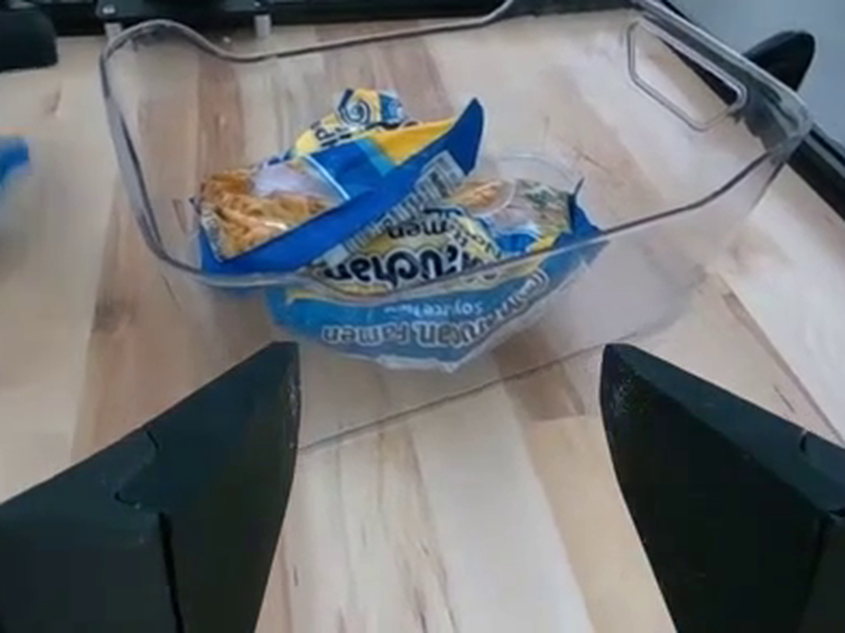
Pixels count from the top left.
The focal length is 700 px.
Still short of the yellow-and-blue noodle packet located at <372, 166> after the jaws advance 400 mm straight ahead?
=> No.
In which direction and by how much should the end effector translate sideways to align with the yellow-and-blue noodle packet located at <372, 166>, in millimetres? Reply in plain English.
=> It's 18 mm left.
